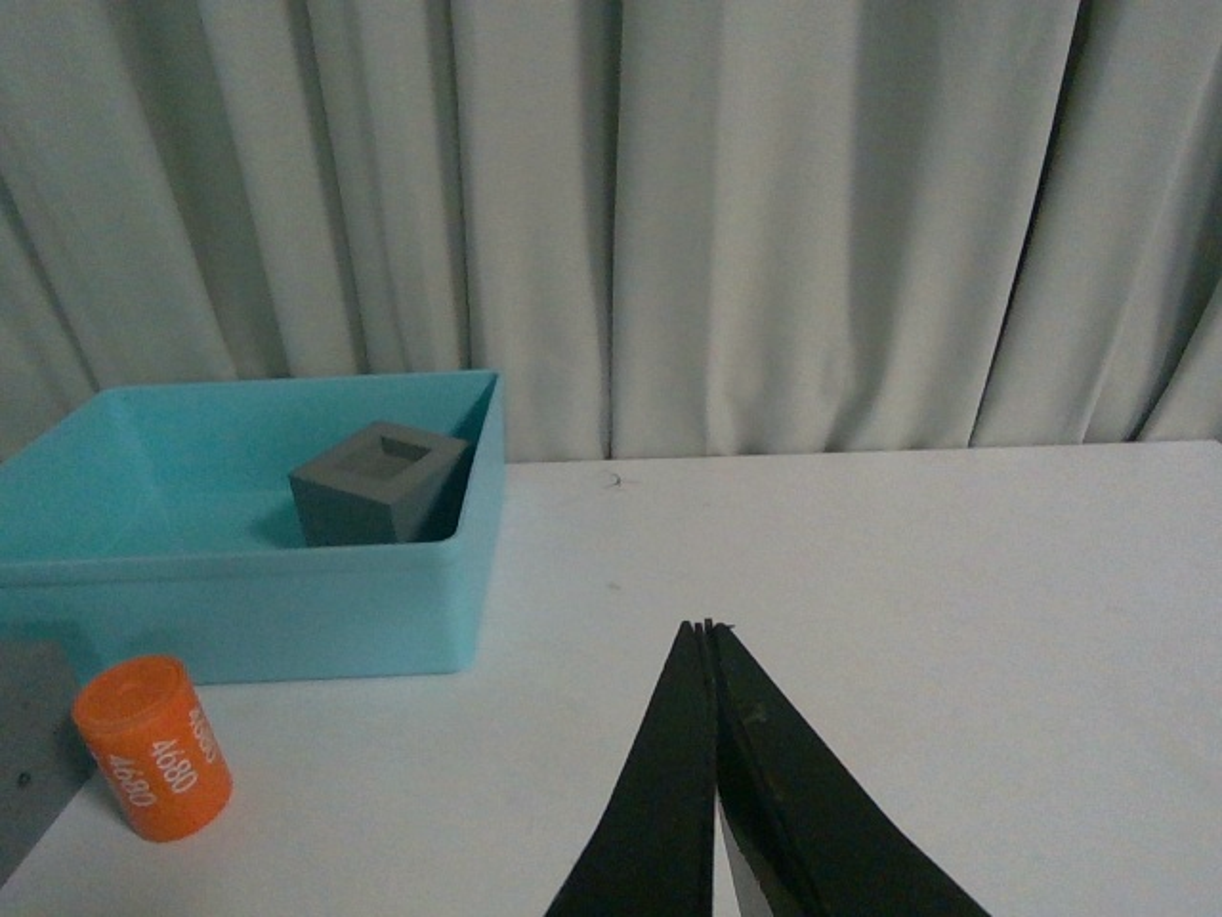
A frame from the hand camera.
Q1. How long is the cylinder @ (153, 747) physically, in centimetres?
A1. Estimated 9.2 cm.

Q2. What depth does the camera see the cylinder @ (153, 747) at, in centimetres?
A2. 34.0 cm or so.

